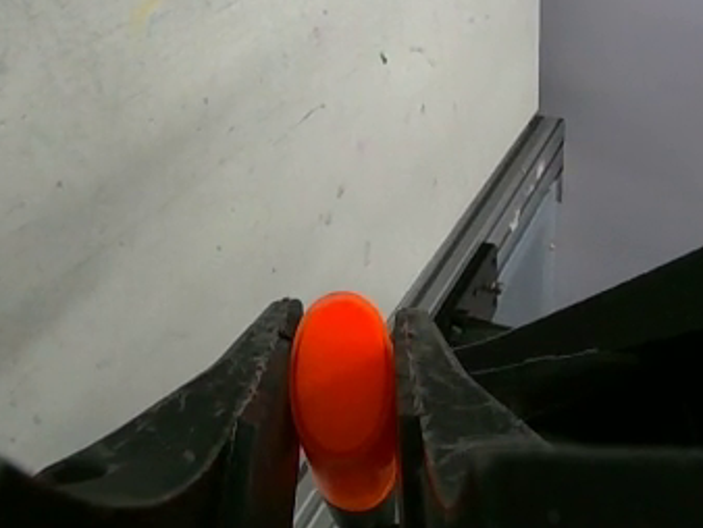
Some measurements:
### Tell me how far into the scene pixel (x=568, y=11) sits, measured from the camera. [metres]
0.671 metres.

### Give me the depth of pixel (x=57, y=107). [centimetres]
23.4 centimetres.

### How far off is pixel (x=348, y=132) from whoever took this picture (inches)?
15.5 inches.

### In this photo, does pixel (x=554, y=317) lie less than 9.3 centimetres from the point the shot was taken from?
No.

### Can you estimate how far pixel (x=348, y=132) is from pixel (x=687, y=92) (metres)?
0.405 metres.

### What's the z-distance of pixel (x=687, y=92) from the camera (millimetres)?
670 millimetres.

